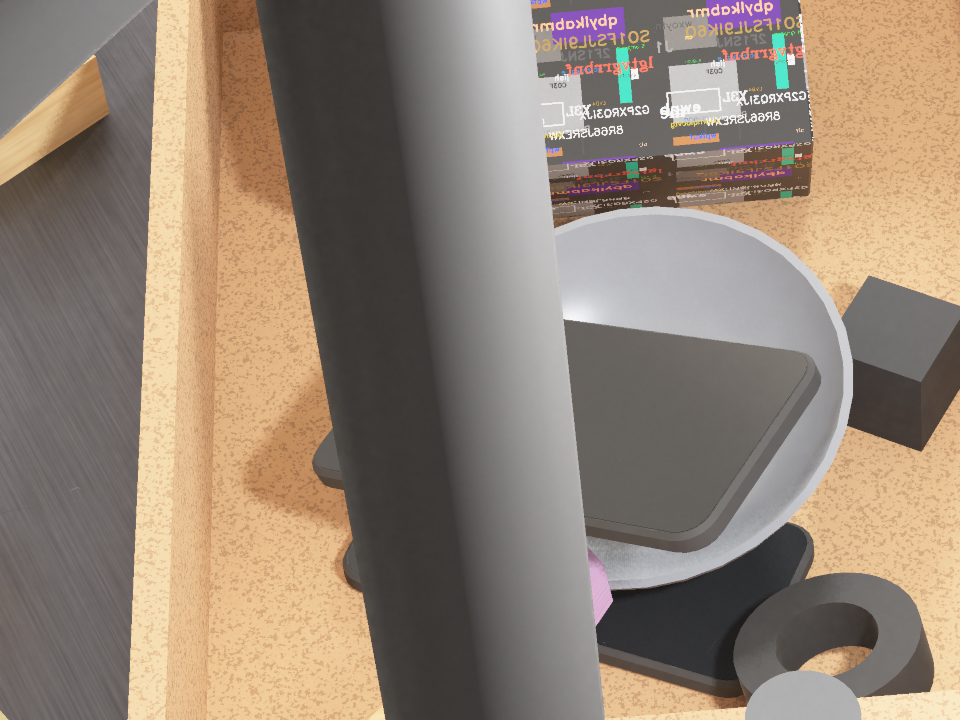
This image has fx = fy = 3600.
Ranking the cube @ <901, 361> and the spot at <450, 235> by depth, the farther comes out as the cube @ <901, 361>.
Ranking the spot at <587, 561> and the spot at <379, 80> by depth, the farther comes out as the spot at <587, 561>.
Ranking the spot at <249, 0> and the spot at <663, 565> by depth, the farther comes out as the spot at <249, 0>.
